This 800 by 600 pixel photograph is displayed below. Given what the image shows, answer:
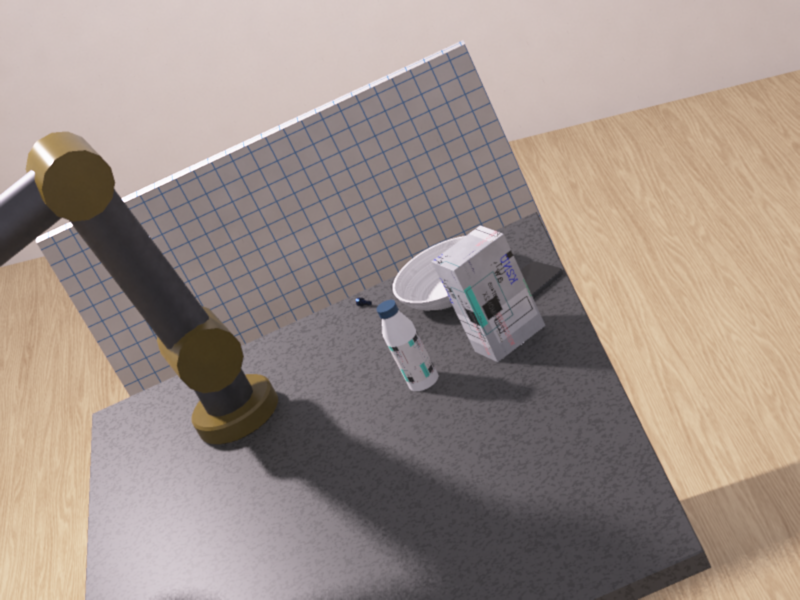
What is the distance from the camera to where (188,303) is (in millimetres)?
2657

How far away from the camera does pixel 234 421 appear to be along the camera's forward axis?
8.897ft

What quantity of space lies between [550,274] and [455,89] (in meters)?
0.553

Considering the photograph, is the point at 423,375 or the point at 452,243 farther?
the point at 452,243

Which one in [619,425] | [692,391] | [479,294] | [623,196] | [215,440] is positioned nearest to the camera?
[619,425]

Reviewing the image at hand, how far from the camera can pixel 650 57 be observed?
508.2 centimetres

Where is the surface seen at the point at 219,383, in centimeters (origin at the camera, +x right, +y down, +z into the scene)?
(-27.2, 12.6, 269.0)

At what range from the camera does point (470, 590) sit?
2197mm

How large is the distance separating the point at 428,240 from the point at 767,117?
185.1cm

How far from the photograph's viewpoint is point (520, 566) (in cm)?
219.5

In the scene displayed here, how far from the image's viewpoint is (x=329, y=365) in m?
2.803

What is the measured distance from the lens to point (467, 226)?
3281 mm

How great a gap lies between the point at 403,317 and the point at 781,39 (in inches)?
105.66

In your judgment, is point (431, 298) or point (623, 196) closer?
point (431, 298)

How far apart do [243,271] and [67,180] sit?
2.598 ft

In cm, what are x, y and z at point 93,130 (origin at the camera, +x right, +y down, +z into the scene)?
(-99.1, -54.8, 576.9)

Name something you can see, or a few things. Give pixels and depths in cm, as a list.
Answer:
- bottle (406,347): 259.1 cm

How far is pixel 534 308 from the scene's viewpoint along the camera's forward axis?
2616 millimetres
